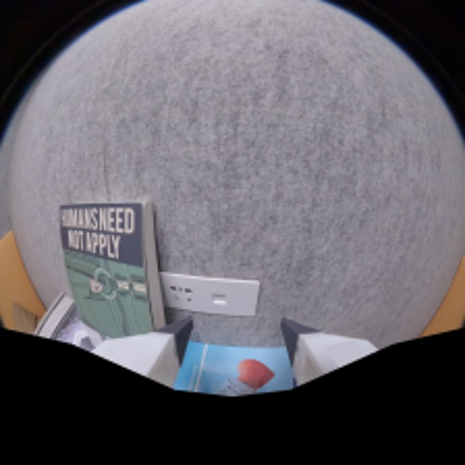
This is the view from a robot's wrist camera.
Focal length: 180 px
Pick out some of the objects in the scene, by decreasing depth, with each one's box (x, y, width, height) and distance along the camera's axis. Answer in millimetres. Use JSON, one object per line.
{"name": "blue book", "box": [174, 340, 121, 56], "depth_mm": 180}
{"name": "white power outlet", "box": [160, 272, 99, 44], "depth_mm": 174}
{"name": "green book", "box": [60, 201, 106, 137], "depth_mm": 133}

